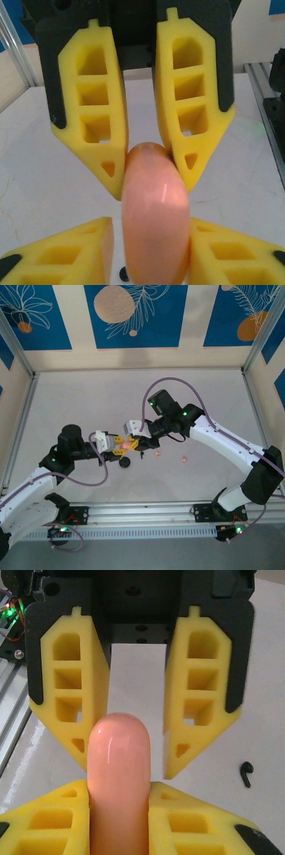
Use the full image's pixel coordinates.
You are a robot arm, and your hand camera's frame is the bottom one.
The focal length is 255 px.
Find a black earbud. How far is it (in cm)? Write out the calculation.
Position in the image: (245, 773)
Opposite edges: (244, 784), (247, 761)
Size in the image = √((247 − 244)² + (784 − 761)²) = 23 px
Real size ≈ 3.0 cm
Depth = focal length × real size ÷ size in the image = 255 × 3.0 ÷ 23 = 33.3 cm
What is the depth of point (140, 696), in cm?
36.9
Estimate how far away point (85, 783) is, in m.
0.086
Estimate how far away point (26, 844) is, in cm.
5.8
